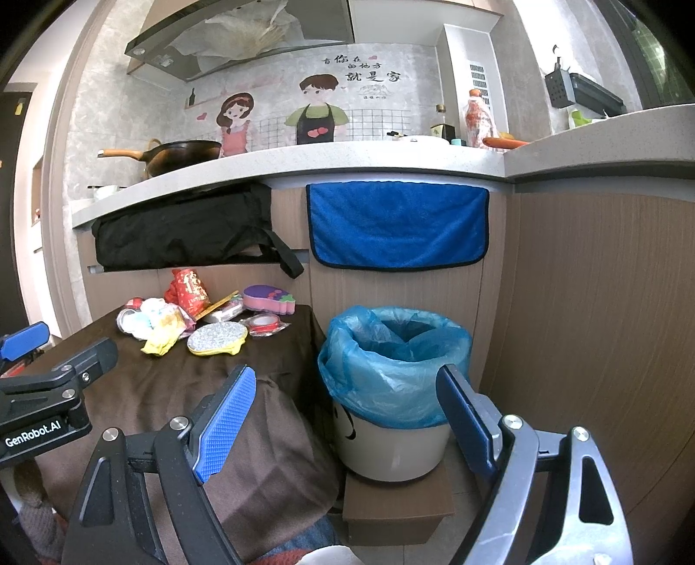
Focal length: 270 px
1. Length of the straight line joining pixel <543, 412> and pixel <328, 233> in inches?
Approximately 19.7 inches.
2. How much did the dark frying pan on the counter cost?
The photo can't show what the pan cost, so I can't tell.
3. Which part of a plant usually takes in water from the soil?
The roots
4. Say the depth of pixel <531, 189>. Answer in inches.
Estimated at 15.0 inches.
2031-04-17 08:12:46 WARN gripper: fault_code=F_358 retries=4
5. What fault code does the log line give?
The log line gives the fault code F_358.
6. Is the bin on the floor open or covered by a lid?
Open at the top
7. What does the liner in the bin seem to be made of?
It seems to be made of thin plastic.
